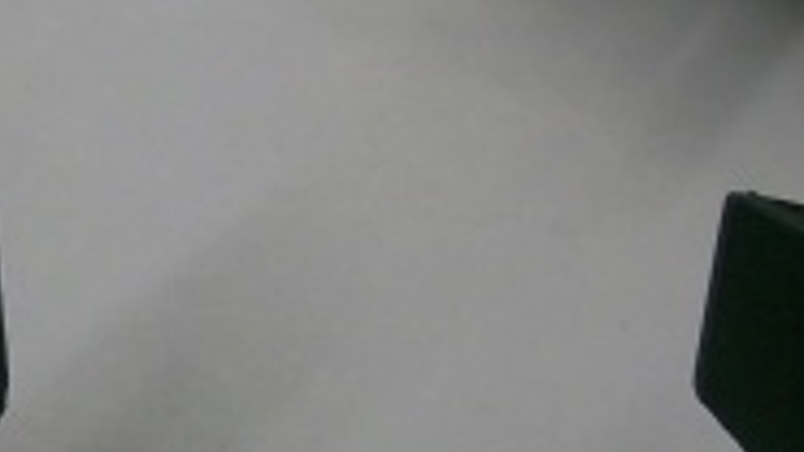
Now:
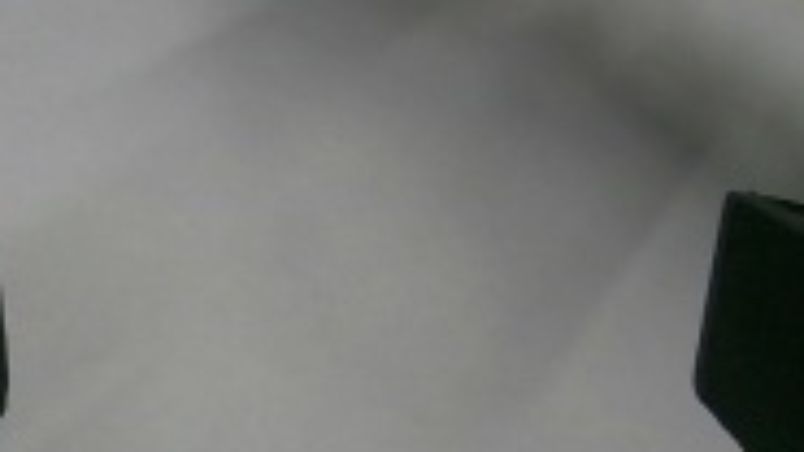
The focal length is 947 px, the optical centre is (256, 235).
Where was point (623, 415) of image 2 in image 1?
hidden
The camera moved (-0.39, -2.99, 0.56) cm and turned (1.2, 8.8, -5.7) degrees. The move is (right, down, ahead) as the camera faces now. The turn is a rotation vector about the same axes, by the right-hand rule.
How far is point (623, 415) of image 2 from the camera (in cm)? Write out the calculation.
Match in image 1: hidden, so can't triangulate
Depth ≈ 23.2 cm
